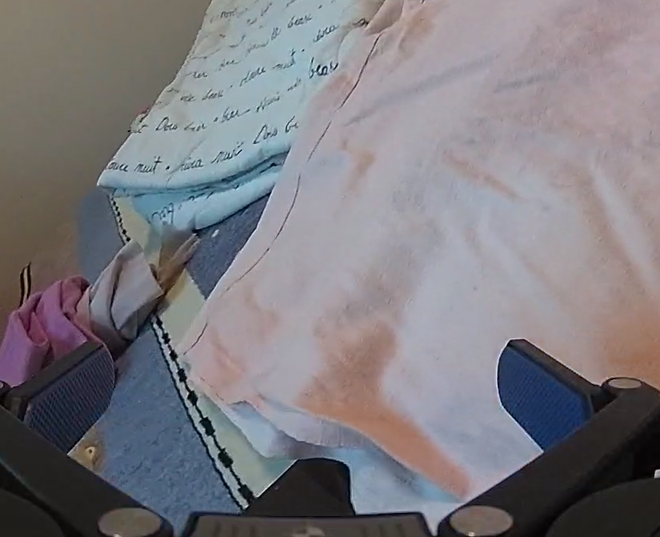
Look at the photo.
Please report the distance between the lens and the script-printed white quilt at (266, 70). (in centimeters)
It's about 64.0 centimeters away.
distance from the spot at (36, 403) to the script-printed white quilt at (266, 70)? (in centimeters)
It comes to 59.5 centimeters.
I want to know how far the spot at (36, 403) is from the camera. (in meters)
I'd estimate 0.099 meters.
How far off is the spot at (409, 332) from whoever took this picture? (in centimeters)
Somewhere near 24.1 centimeters.
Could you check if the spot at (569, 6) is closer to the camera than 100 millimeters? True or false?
False.
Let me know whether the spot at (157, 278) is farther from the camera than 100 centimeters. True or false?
False.
